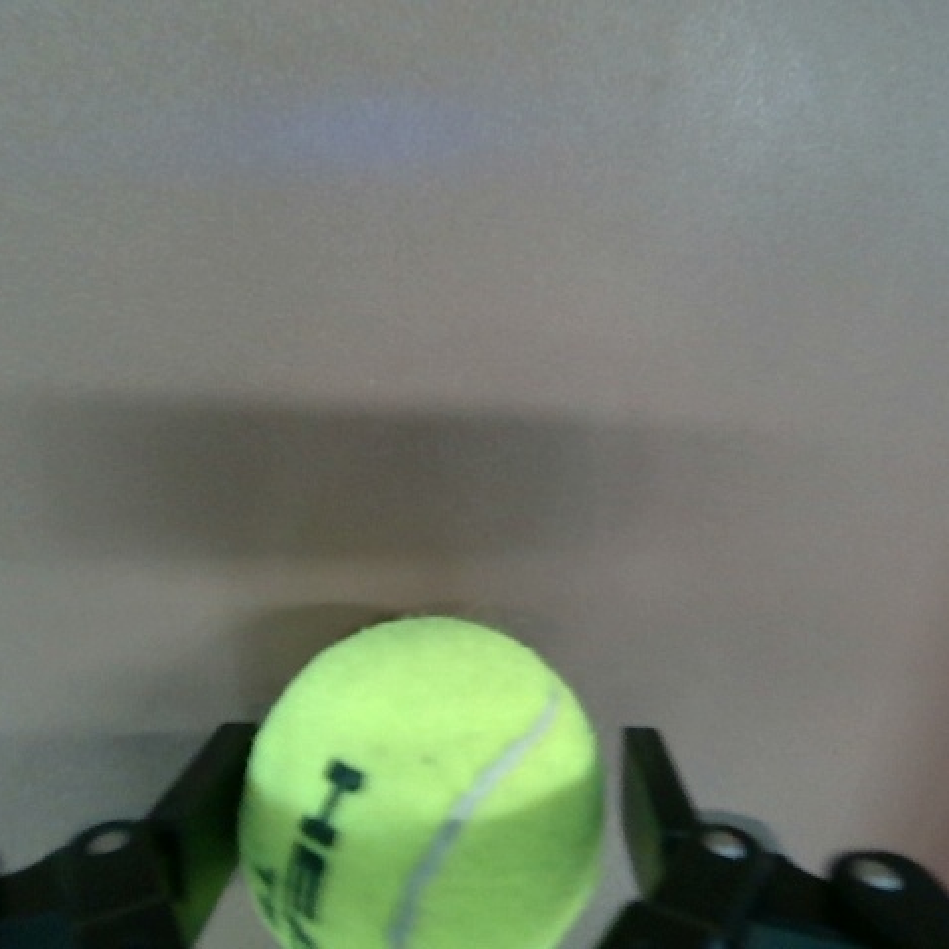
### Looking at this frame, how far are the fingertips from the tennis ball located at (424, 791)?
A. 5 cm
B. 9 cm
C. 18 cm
A

